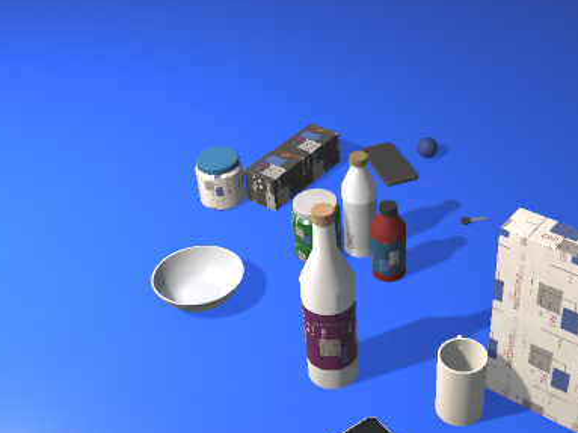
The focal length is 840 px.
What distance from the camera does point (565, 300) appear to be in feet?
3.359

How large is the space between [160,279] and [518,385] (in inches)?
24.05

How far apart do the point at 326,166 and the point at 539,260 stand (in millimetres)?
733

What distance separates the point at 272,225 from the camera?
5.160 ft

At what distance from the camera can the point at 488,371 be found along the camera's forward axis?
1.188m

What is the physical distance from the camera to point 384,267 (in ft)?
4.594

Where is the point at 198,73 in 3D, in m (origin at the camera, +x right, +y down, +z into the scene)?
(-0.220, -0.351, 2.101)

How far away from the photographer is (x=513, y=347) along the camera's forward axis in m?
1.127

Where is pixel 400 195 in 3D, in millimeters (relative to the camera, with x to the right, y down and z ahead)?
(216, -41, 1619)

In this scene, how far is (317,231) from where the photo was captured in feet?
3.587

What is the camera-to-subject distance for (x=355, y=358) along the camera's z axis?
1.223 meters

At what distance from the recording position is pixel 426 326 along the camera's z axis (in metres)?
1.323

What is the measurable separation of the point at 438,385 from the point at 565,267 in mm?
260

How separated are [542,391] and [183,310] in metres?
0.576

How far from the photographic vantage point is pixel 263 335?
1.338 m

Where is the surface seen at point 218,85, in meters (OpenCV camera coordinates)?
(-0.168, -0.313, 2.043)
